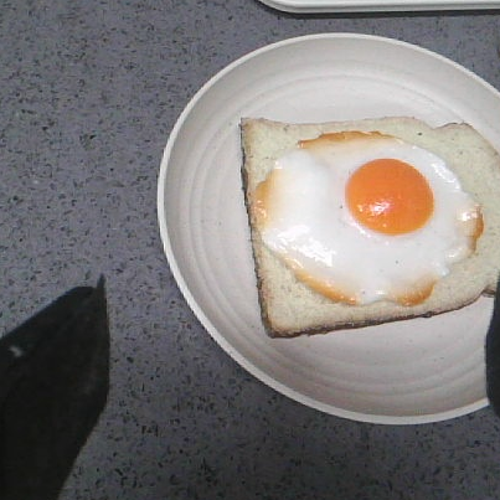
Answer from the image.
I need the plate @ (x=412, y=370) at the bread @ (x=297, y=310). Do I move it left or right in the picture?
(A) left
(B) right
A
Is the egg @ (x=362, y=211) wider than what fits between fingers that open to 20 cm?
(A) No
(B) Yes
A
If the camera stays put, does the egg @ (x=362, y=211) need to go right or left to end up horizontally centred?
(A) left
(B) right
A
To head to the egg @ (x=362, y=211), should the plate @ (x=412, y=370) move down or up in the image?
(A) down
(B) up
B
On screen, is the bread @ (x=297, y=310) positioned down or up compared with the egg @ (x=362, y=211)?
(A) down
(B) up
A
